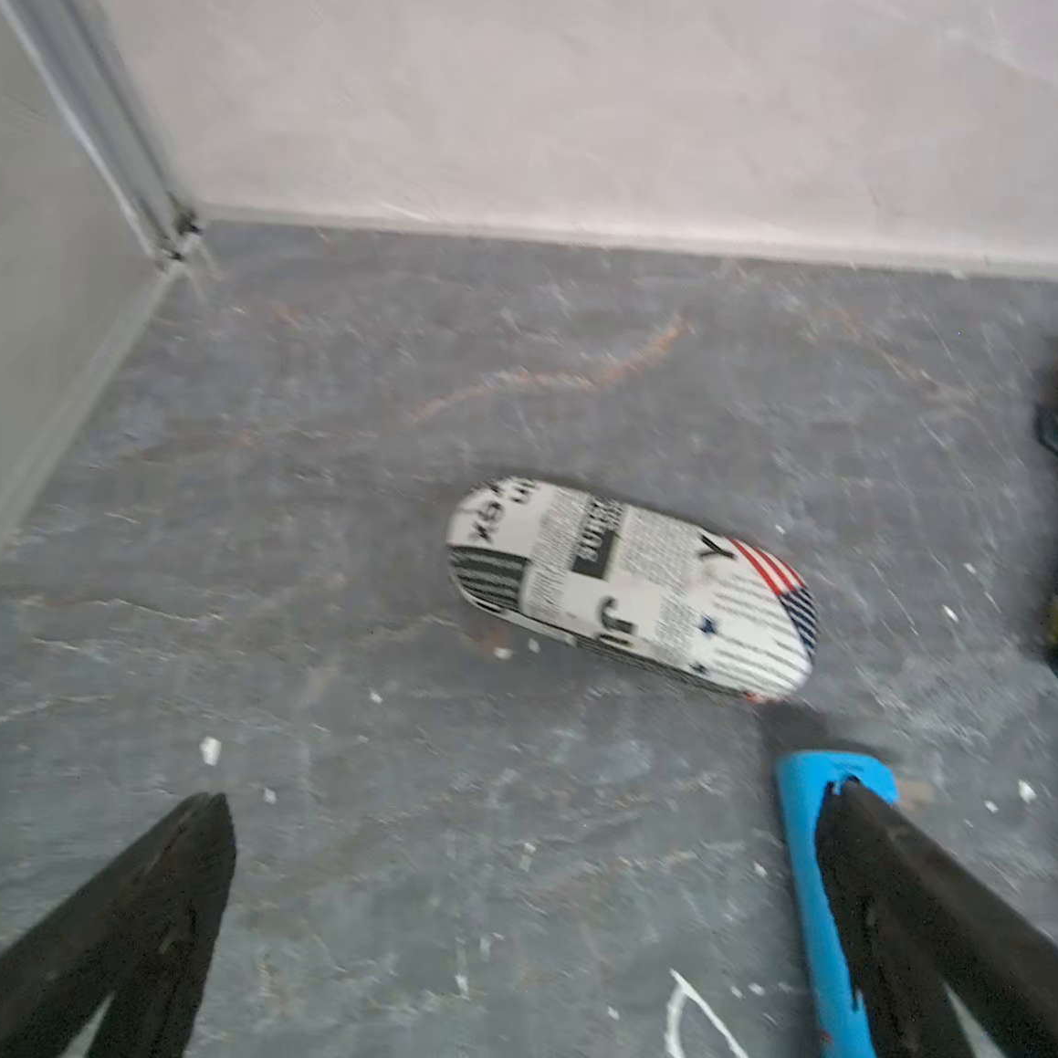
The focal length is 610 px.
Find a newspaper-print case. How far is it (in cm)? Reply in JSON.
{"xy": [610, 576], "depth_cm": 25.1}
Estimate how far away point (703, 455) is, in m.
0.327
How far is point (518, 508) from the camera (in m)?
0.274
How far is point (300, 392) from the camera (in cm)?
36.2
